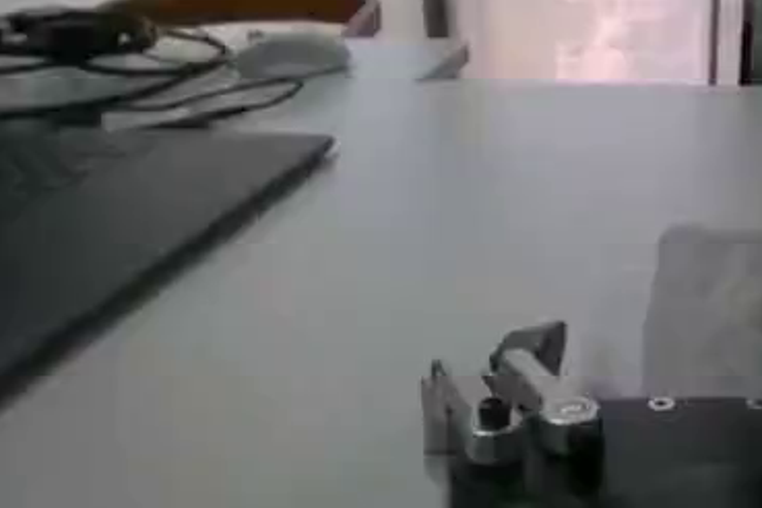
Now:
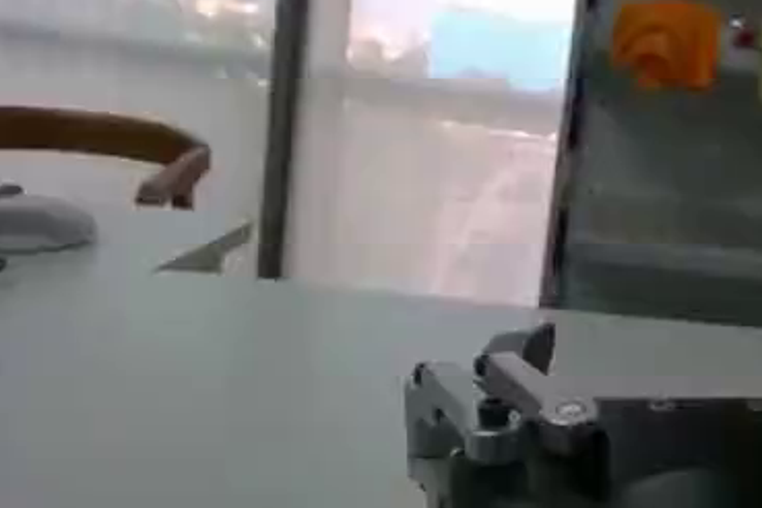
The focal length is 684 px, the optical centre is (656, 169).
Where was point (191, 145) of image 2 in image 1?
[364, 0]
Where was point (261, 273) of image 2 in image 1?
hidden
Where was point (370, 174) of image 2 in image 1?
[523, 12]
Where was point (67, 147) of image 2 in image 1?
[257, 17]
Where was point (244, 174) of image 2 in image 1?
[408, 27]
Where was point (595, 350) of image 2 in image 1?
out of view
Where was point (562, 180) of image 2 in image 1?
out of view
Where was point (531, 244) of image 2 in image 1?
[688, 66]
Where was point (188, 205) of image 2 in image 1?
hidden
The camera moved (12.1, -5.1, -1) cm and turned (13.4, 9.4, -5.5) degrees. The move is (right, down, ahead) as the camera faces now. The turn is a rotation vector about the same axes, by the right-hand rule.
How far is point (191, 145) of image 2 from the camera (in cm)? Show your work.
Same point in image 1: (364, 0)
Lens distortion: small
Without the rotation = (364, 0) rotated by (-13.4, -9.4, 5.5) degrees = (245, 122)
Shift in x = 245 - 191 = 54 px
Pixels from centre = 245 - 656 = -411 px
Depth = (focal length × move right - pixels from centre × move ahead) / shift = (684 × 12.1 - (-411) × (-1)) / 54 = (8276.4 - 411) / 54 = 7865.4 / 54 = 145.7 cm
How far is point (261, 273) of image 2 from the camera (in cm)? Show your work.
Same point in image 1: hidden, so can't triangulate
Estimated depth ≈ 170.7 cm
